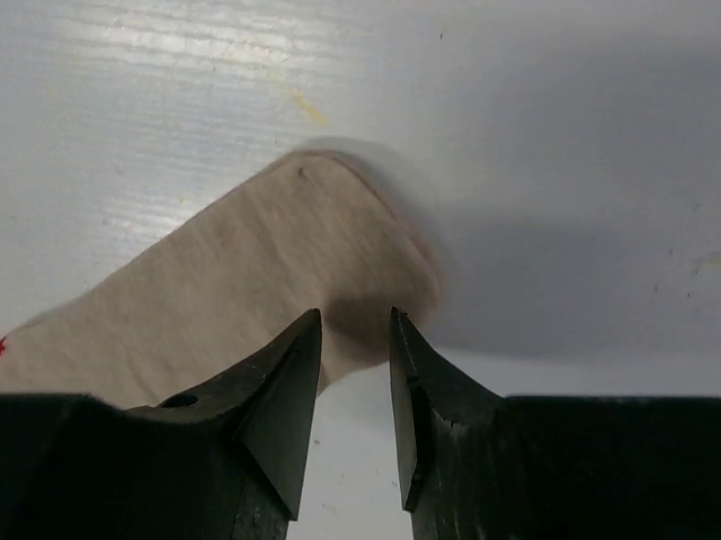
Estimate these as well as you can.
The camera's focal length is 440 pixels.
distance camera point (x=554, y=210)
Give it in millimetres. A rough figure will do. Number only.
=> 147
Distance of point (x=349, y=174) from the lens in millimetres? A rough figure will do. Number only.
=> 146
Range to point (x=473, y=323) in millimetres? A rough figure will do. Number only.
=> 165
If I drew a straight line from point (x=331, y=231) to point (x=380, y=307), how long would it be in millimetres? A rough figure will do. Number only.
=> 33
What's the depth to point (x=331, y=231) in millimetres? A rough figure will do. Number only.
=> 155
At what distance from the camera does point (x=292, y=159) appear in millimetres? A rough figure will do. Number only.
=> 148
